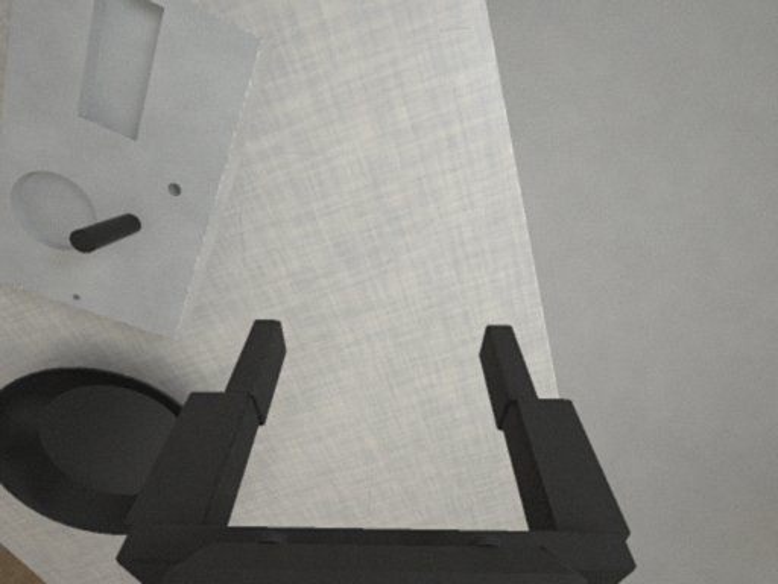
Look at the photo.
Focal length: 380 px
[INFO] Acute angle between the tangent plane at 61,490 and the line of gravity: 60 degrees
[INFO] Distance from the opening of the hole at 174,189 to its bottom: 0.7 cm
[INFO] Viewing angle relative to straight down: 23 degrees
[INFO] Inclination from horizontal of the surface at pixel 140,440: 0 degrees
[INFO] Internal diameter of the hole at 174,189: 0.7 cm
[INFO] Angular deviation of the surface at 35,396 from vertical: 60 degrees
